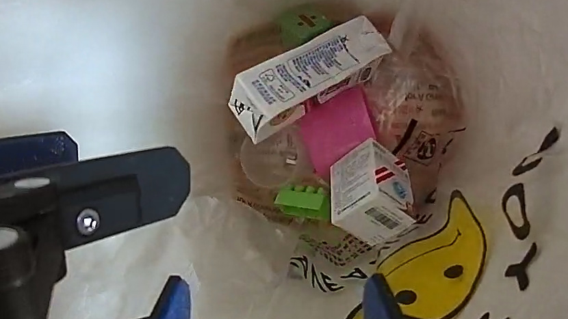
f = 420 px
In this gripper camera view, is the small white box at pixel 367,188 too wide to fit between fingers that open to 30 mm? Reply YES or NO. YES.
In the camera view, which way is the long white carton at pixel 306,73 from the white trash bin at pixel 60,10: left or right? Right.
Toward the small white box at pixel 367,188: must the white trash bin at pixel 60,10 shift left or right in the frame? Right.
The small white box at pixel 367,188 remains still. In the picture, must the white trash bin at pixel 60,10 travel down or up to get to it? Down.
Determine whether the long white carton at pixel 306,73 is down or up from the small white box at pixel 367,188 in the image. Up.
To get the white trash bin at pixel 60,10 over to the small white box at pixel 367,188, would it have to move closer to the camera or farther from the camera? Farther.
